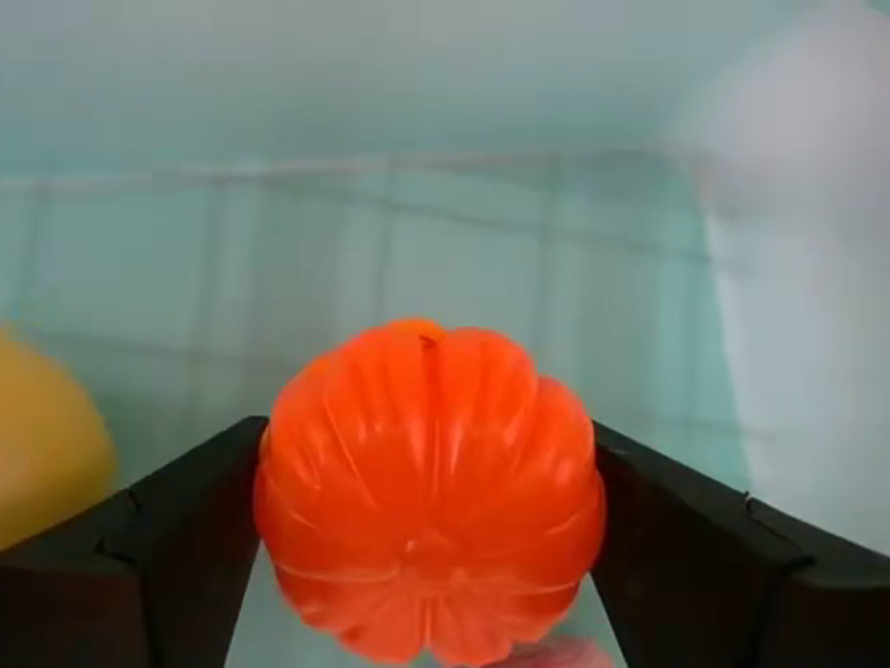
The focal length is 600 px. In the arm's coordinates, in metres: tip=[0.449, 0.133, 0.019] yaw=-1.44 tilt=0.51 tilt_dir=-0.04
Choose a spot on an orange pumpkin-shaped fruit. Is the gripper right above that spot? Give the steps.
Orange pumpkin-shaped fruit: pixel (431, 511)
Going straight down, the gripper lands at: (420, 444)
Gap right in the image ~ -0.005 m
Gap up in the image ~ -0.007 m
Image right, in the arm's axes = (cos(yaw), sin(yaw)) = (cos(-1.44), sin(-1.44)) = (0.130, -0.991)
Image up, in the arm's axes = (-sin(yaw), cos(yaw)) = (0.991, 0.130)
Move = gap right * image right + gap up * image up = -0.005 * (0.130, -0.991) + (-0.007) * (0.991, 0.130) = (-0.008, 0.004) m
Target = tip + move = (0.449, 0.133) + (-0.008, 0.004) = (0.441, 0.137) m
Length of the move = sqrt((-0.008)**2 + 0.004**2) = 0.009 m
Lined up (within 0.02 m)? 0.009 < 0.02, so yes
